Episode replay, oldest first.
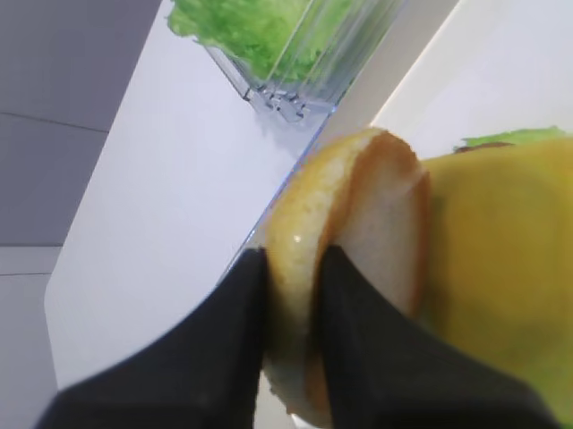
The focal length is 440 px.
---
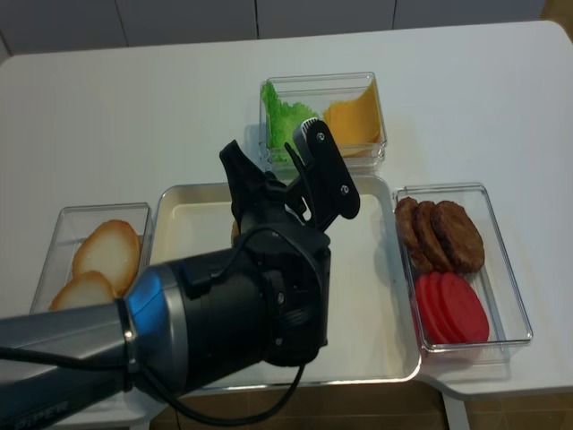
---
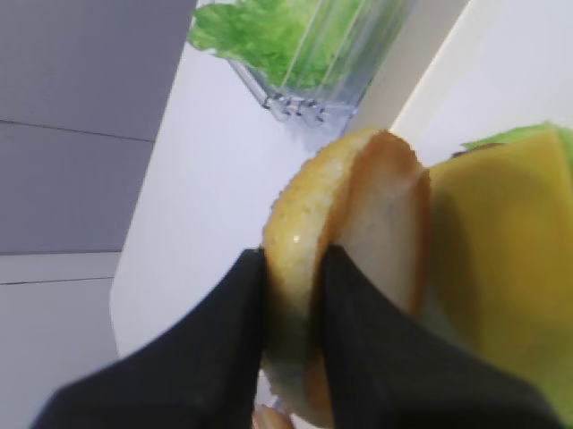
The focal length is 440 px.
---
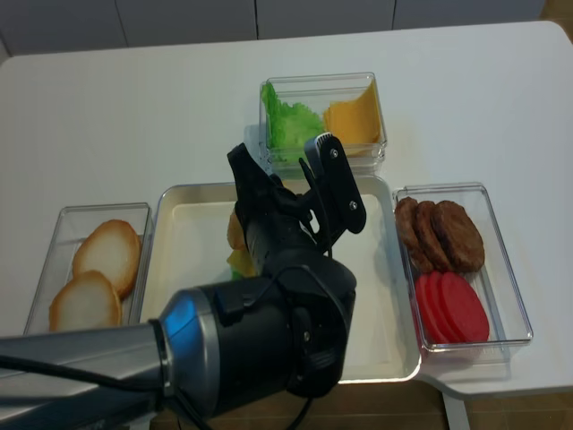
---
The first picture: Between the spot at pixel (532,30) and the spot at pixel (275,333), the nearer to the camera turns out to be the spot at pixel (275,333).
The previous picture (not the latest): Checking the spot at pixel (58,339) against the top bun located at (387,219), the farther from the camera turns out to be the spot at pixel (58,339).
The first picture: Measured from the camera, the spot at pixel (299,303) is 10.7 cm away.
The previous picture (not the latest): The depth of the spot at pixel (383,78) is 23.9 cm.
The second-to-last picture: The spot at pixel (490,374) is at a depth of 6.1 cm.
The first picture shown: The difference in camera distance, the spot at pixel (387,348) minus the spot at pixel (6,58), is -61.7 cm.
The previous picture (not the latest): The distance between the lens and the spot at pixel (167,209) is 55.2 cm.
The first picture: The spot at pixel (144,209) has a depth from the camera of 47.7 cm.
